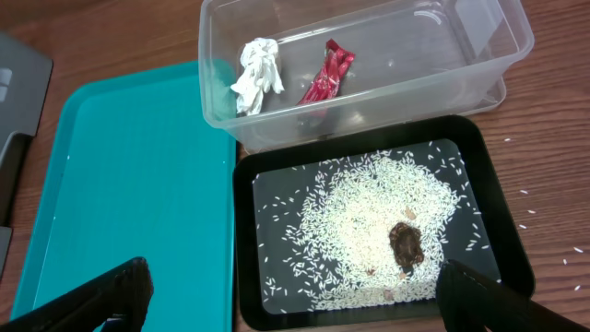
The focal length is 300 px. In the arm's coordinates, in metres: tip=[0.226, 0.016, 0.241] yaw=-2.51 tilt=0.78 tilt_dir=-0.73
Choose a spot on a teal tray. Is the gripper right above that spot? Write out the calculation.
Teal tray: pixel (135, 198)
Where the gripper would land: (339, 268)
Gap right in the image ≈ -0.276 m
Gap up in the image ≈ 0.089 m
Image right, in the arm's axes = (cos(yaw), sin(yaw)) = (cos(-2.51), sin(-2.51)) = (-0.807, -0.590)
Image up, in the arm's axes = (-sin(yaw), cos(yaw)) = (0.590, -0.807)
Move = gap right · image right + gap up · image up = -0.276 · (-0.807, -0.590) + 0.089 · (0.590, -0.807) = (0.275, 0.091) m
New position = tip + move = (0.226, 0.016) + (0.275, 0.091) = (0.501, 0.107) m
Distance to move = √(0.275² + 0.091²) = 0.290 m
Lined up (within 0.02 m)? 0.290 ≥ 0.02, so no
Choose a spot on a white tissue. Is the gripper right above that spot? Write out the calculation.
White tissue: pixel (259, 59)
Where the gripper would land: (339, 268)
Gap right in the image ≈ -0.087 m
Gap up in the image ≈ 0.252 m
Image right, in the arm's axes = (cos(yaw), sin(yaw)) = (cos(-2.51), sin(-2.51)) = (-0.807, -0.590)
Image up, in the arm's axes = (-sin(yaw), cos(yaw)) = (0.590, -0.807)
Move = gap right · image right + gap up · image up = -0.087 · (-0.807, -0.590) + 0.252 · (0.590, -0.807) = (0.219, -0.152) m
New position = tip + move = (0.226, 0.016) + (0.219, -0.152) = (0.445, -0.136) m
Distance to move = √(0.219² + (-0.152)²) = 0.267 m
Lined up (within 0.02 m)? 0.267 ≥ 0.02, so no
